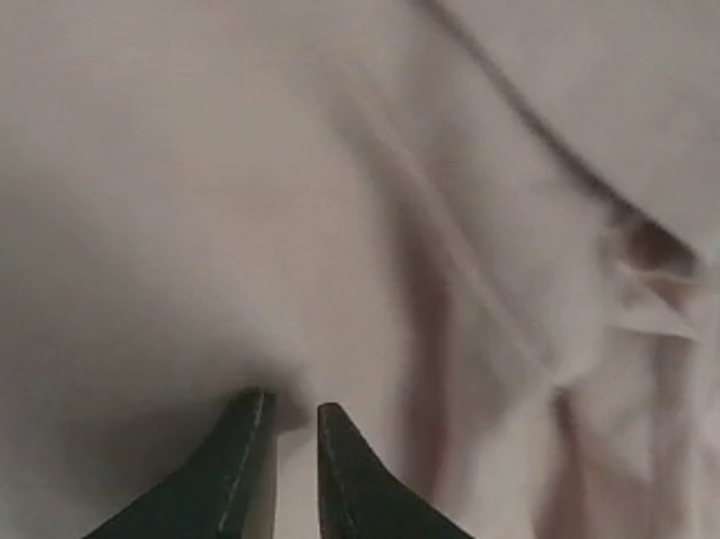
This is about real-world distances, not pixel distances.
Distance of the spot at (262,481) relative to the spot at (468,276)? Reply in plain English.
Looks like 5.0 cm.
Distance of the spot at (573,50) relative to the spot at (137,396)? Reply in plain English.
Looks like 8.8 cm.
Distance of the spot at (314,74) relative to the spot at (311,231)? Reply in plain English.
Looks like 2.6 cm.
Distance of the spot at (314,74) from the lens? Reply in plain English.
That's 13.4 cm.
